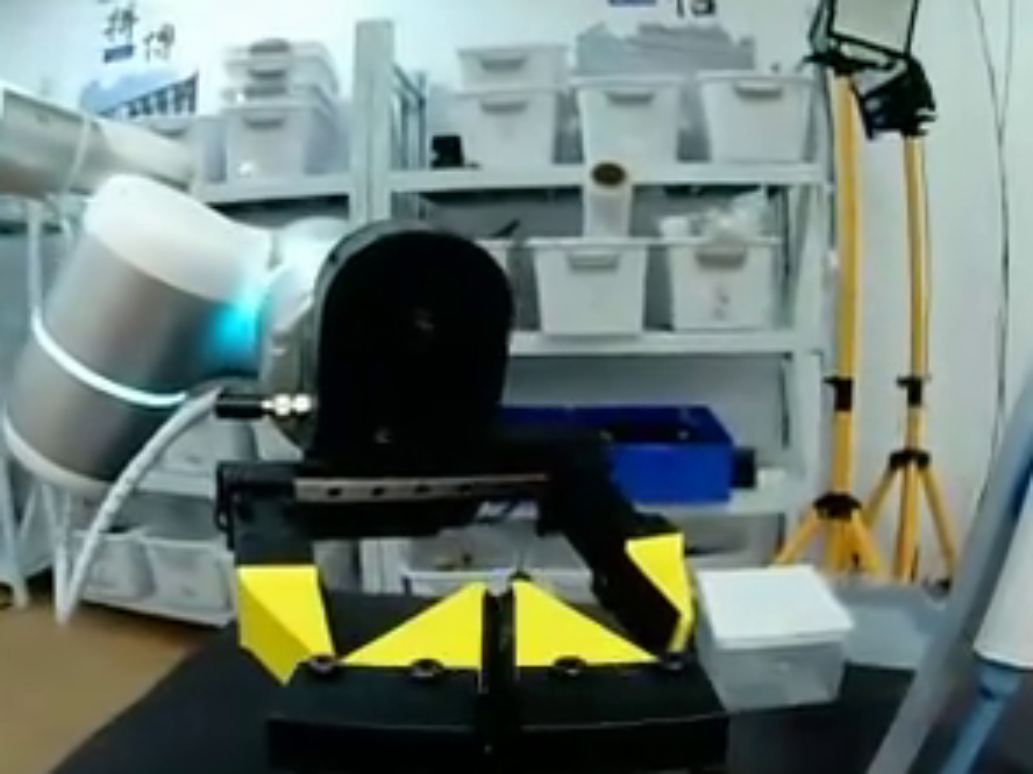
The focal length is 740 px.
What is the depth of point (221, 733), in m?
0.43
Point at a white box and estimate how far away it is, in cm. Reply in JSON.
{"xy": [584, 277], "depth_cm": 172.6}
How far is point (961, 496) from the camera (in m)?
2.15
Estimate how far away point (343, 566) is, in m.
2.06
